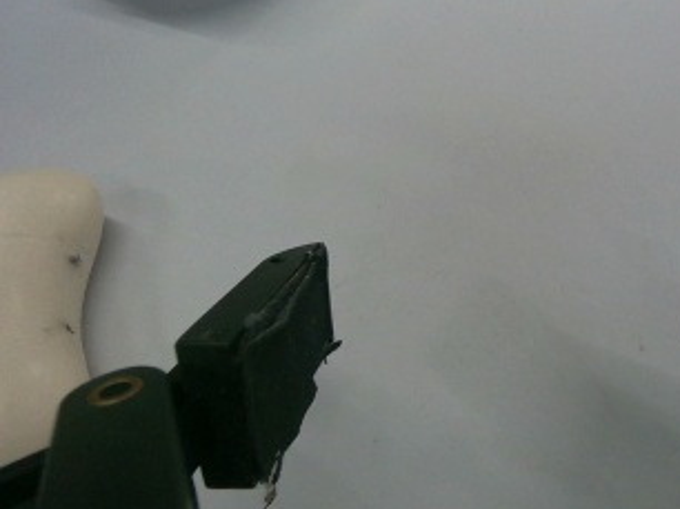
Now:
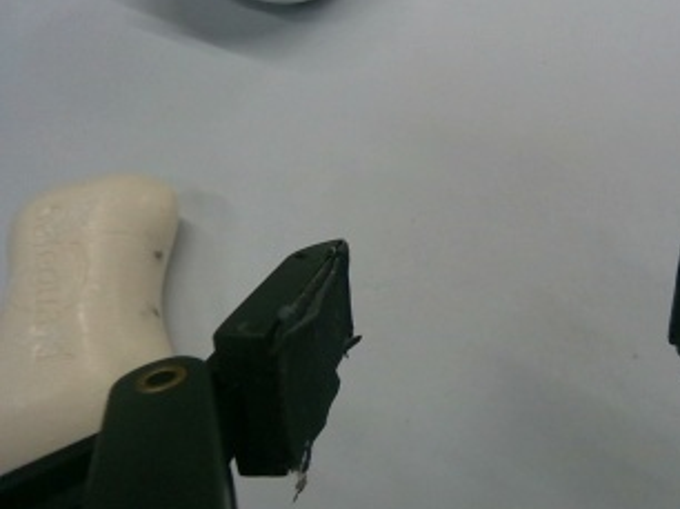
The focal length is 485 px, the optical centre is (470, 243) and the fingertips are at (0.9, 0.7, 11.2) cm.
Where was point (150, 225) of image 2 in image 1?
[63, 226]
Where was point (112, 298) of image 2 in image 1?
[14, 312]
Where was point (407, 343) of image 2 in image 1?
[378, 346]
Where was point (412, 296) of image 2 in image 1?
[382, 295]
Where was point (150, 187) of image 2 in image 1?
[66, 183]
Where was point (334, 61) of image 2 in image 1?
[292, 35]
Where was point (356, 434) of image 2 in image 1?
[322, 442]
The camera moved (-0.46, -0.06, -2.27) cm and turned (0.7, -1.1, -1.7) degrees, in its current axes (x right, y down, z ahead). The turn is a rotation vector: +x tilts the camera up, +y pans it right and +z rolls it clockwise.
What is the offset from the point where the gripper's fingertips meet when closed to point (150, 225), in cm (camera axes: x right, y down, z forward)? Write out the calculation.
In image 1: (63, 226)
Lens distortion: small
With the camera's turn undone = (63, 226) rotated by (-0.7, 1.1, 1.7) degrees = (79, 220)
Disparity in x = 79 - 150 = -71 px
Pixels from centre = 79 - 470 = -391 px
Depth = (focal length × move right - pixels from centre × move ahead) / disparity = (485 × (-0.46) - (-391) × (-2.27)) / (-71) = (-223.1 - 887.57) / (-71) = -1110.67 / (-71) = 15.6 cm
Right of the camera = (x - centre x) × depth / focal length = (150 - 470) × 15.6 / 485 = -10.3 cm
Down from the camera = (y - centre y) × depth / focal length = (225 - 243) × 15.6 / 485 = -0.6 cm
Offset = (right, down, depth) - fingertips = (-10.3, -0.6, 15.6) - (0.9, 0.7, 11.2) = (-11.2, -1.3, 4.4) cm
Between the fingers? no
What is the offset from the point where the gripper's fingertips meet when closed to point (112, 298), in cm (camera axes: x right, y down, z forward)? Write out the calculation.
In image 1: (14, 312)
Lens distortion: small
With the camera's turn undone = (14, 312) rotated by (-0.7, 1.1, 1.7) degrees = (29, 304)
Disparity in x = 29 - 112 = -83 px
Pixels from centre = 29 - 470 = -441 px
Depth = (focal length × move right - pixels from centre × move ahead) / disparity = (485 × (-0.46) - (-441) × (-2.27)) / (-83) = (-223.1 - 1001.07) / (-83) = -1224.17 / (-83) = 14.7 cm
Right of the camera ≈ -11.0 cm
Down from the camera ≈ 1.7 cm
Offset = (right, down, depth) - fingertips = (-11.0, 1.7, 14.7) - (0.9, 0.7, 11.2) = (-11.9, 1.0, 3.5) cm
Between the fingers? no
